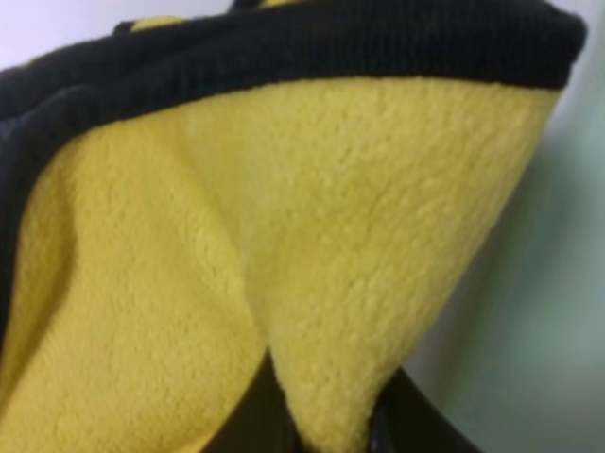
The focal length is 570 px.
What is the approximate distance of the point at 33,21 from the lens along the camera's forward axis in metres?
0.212

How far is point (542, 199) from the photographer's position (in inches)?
7.70

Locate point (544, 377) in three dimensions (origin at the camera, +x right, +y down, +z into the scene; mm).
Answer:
(80, 50, 194)

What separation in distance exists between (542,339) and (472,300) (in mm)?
26

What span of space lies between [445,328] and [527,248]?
0.041 m

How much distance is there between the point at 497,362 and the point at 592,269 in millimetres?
44

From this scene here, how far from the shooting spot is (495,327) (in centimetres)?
20.3

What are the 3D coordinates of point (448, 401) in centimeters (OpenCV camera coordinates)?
(5.3, 6.4, 21.2)

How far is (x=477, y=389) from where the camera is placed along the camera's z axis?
0.208 m

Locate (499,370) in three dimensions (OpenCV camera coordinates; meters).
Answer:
(0.066, 0.049, 0.198)

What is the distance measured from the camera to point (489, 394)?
0.201 m

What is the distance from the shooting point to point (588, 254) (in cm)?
19.0

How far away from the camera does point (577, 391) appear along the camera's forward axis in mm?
194

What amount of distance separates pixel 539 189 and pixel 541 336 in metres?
0.049

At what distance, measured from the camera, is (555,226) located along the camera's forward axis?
0.191m

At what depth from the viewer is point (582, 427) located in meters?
0.195

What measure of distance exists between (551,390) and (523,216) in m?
0.059

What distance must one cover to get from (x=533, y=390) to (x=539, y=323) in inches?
0.90
